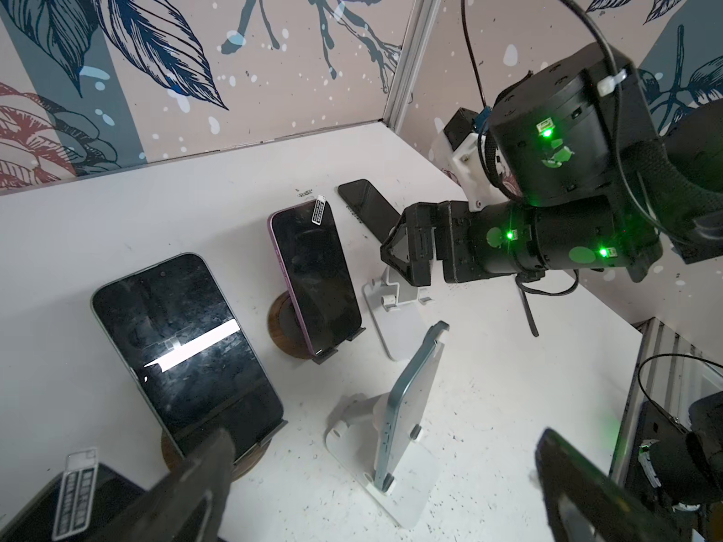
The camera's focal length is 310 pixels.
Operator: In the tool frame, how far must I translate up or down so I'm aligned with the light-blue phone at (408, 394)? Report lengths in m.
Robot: Down 0.058 meters
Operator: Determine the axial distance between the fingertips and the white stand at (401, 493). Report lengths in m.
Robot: 0.110 meters
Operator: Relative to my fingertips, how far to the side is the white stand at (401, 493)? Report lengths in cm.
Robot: Right 2.1 centimeters
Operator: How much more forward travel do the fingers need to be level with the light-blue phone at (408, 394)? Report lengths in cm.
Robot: 7.1 centimeters
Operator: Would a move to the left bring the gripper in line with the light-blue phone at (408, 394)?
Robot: No
